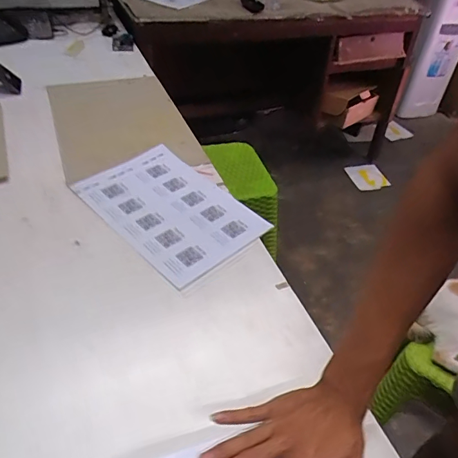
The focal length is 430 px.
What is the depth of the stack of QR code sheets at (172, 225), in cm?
78.7
